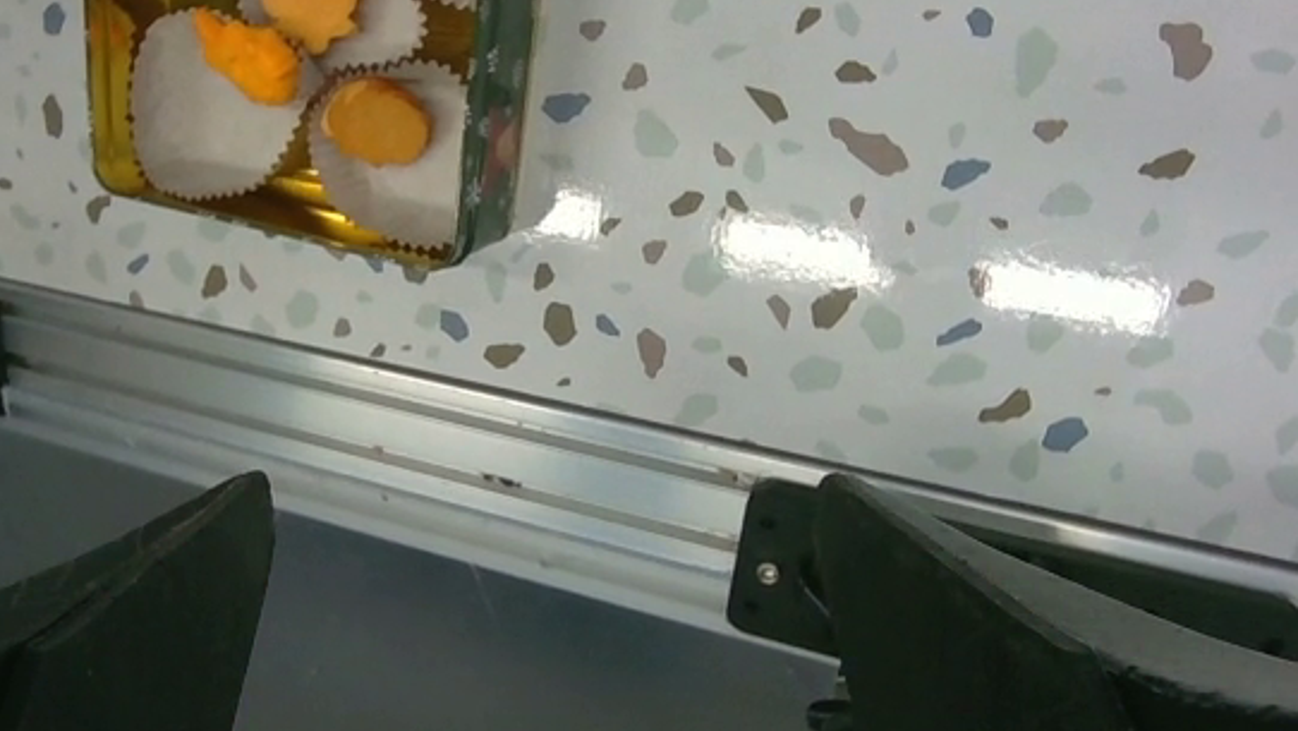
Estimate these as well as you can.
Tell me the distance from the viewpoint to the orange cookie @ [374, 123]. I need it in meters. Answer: 0.367 meters
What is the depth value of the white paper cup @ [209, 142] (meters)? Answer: 0.417 meters
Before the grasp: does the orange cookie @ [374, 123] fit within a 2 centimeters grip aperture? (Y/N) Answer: N
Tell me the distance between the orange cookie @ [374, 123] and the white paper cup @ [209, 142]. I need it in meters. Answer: 0.097 meters
